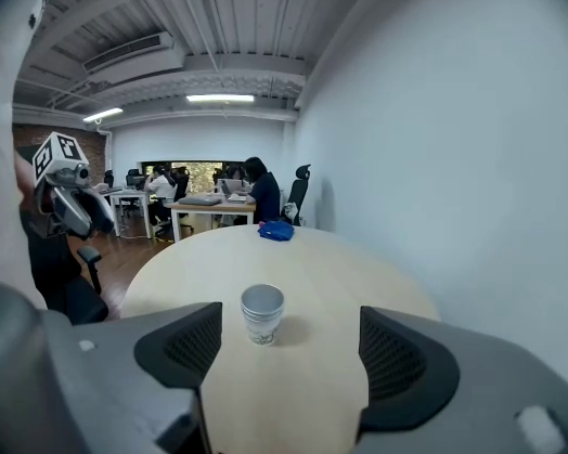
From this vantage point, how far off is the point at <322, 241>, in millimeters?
About 825 mm.

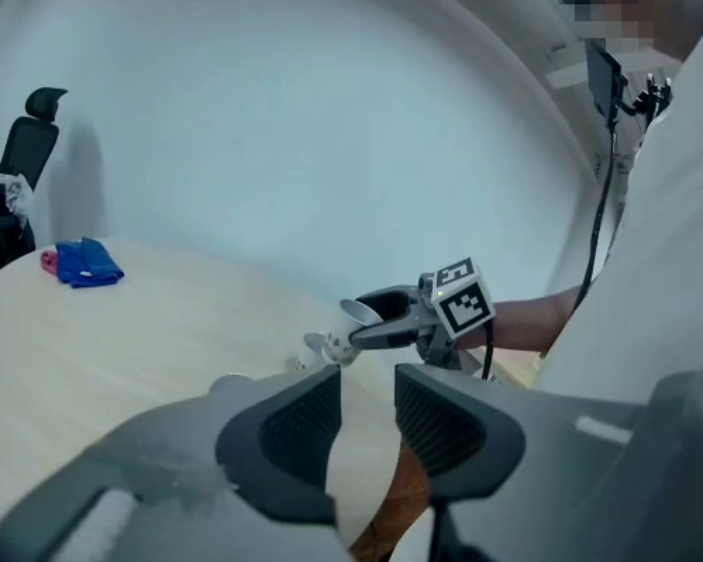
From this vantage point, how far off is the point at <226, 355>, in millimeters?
About 393 mm.

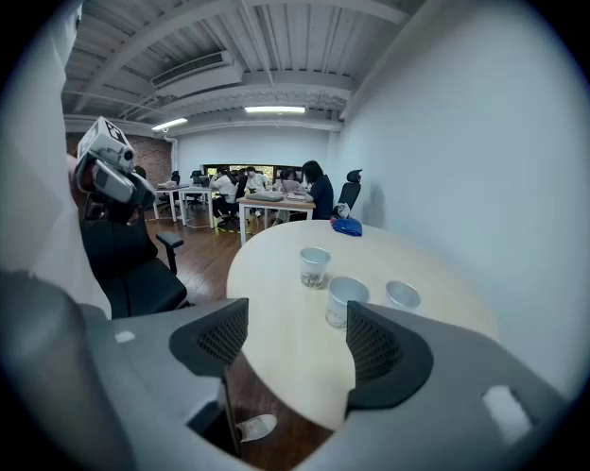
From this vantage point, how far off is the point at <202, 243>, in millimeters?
About 2048 mm.

